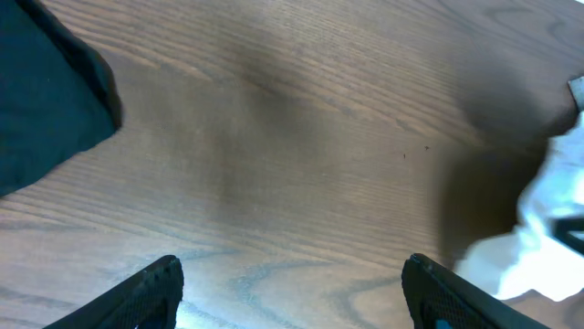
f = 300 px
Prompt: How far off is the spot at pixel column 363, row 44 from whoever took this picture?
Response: 41 cm or so.

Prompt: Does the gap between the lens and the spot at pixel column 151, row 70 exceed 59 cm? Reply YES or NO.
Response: NO

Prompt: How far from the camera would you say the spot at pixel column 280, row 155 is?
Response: 34 cm or so.

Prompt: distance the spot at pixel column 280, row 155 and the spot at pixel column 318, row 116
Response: Around 7 cm, point to point.

